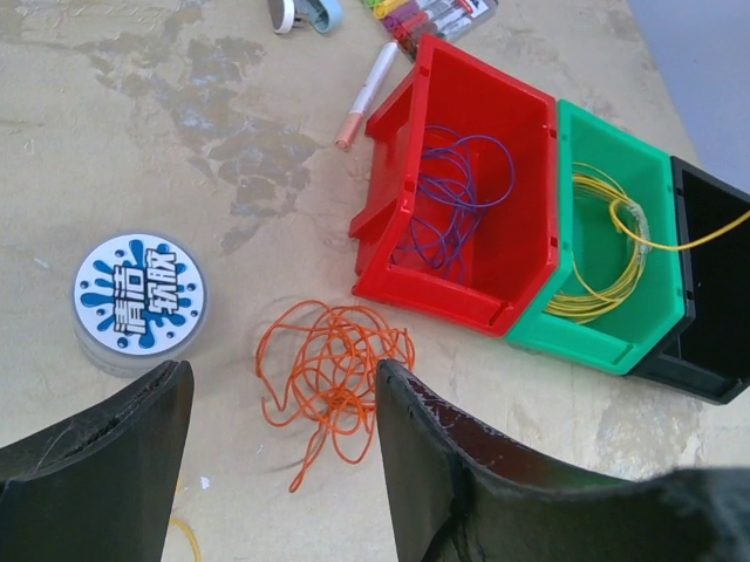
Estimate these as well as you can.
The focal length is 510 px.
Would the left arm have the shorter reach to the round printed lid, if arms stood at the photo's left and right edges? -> yes
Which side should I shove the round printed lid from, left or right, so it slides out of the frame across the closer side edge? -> right
